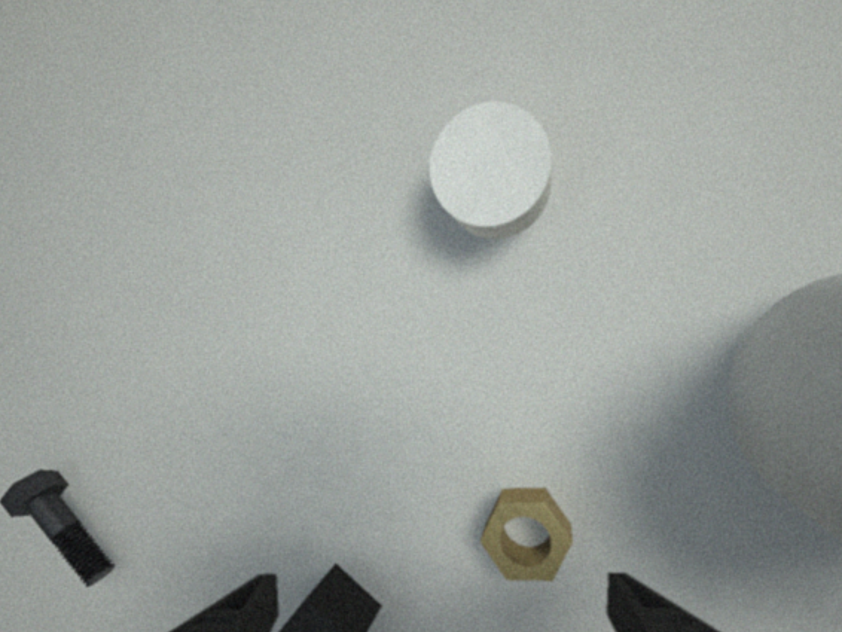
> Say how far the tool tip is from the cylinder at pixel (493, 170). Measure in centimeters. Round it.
11 centimeters in a straight line.
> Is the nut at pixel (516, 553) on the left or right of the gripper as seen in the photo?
Right, that's it.
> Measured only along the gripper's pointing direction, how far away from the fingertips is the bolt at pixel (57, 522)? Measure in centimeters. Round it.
8 centimeters along the approach axis.
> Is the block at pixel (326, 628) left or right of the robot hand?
left
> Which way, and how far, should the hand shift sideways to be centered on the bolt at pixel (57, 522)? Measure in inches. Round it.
Should be 6 inches to the left.
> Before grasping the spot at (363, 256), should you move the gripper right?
no
